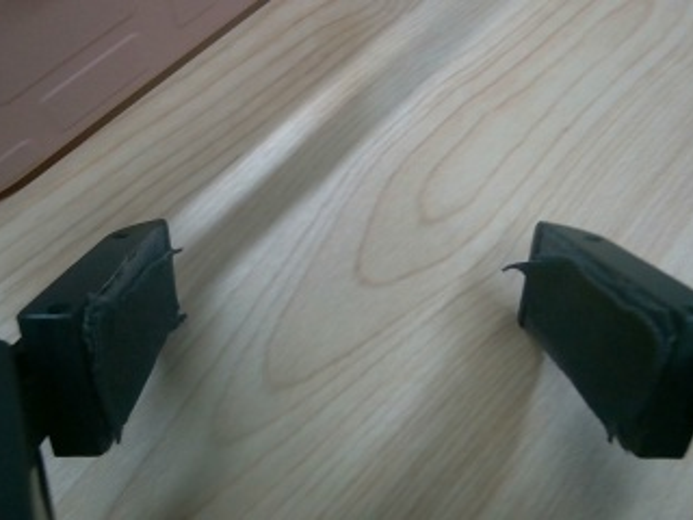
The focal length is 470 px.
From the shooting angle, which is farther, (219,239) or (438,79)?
(438,79)

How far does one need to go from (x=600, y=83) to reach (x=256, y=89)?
0.094 metres

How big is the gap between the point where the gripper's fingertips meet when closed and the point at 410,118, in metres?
0.047

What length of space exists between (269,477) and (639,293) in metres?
0.070

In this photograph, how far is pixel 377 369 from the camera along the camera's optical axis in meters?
0.098

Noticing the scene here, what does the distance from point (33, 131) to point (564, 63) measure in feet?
0.448

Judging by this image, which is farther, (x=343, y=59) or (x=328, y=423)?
(x=343, y=59)

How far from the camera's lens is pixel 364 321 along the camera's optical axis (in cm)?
10.2

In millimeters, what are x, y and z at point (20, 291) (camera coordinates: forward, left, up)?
(98, 72, -7)

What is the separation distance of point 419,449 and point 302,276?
43 millimetres

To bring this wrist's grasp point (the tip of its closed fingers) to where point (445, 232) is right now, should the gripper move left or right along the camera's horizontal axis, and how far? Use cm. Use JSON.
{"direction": "right", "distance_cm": 2.1}

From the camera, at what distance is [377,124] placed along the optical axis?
0.122 m

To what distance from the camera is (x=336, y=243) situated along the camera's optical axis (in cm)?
10.8

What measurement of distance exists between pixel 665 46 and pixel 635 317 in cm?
11.1

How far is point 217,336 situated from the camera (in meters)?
0.098

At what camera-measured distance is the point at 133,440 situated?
89 mm

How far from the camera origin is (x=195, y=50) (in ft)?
0.416

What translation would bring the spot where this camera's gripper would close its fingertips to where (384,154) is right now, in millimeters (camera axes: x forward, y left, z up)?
(5, -7, 33)

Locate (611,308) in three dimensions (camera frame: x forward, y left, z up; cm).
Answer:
(7.2, -3.9, -0.7)

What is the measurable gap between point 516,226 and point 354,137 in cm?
4.5

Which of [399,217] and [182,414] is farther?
[399,217]

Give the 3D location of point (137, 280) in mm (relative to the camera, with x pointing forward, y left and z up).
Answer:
(75, 34, -3)

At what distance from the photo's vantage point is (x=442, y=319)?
0.103 meters

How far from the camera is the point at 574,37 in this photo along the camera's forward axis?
13.8cm

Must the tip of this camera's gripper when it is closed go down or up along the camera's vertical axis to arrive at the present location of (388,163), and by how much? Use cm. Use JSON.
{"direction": "up", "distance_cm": 3.0}
